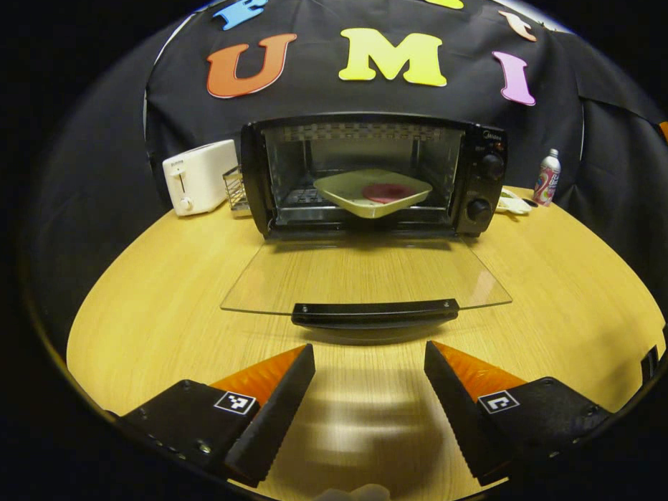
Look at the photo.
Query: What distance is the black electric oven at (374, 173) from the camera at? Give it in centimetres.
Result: 34 cm
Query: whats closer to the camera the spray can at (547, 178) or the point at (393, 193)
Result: the point at (393, 193)
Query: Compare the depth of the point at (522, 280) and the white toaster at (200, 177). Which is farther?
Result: the white toaster at (200, 177)
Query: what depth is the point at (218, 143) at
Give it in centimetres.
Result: 42 cm
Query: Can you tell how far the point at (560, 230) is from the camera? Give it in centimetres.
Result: 29 cm
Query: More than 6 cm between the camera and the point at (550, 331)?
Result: yes
